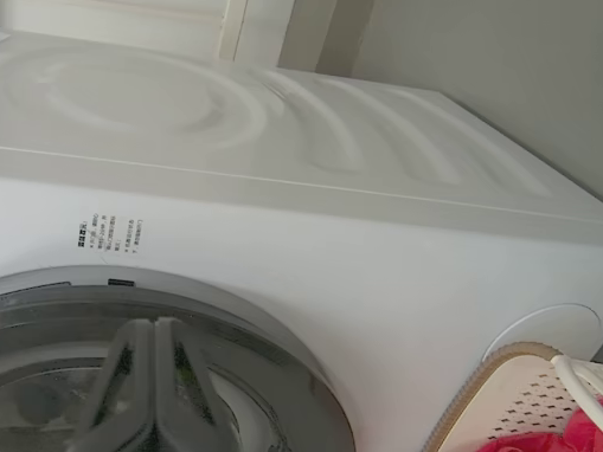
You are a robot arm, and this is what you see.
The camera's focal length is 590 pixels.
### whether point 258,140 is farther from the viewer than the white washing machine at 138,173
Yes

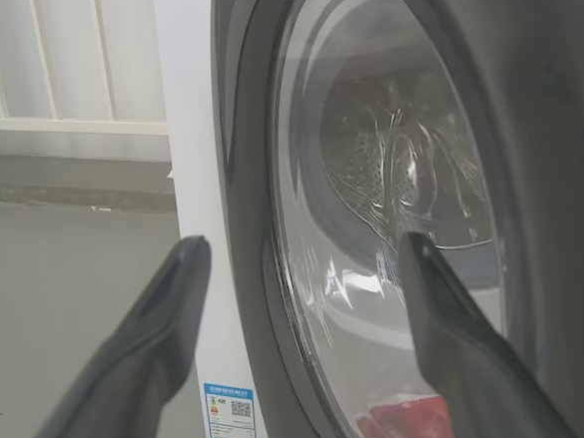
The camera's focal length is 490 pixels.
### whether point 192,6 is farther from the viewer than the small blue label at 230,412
No

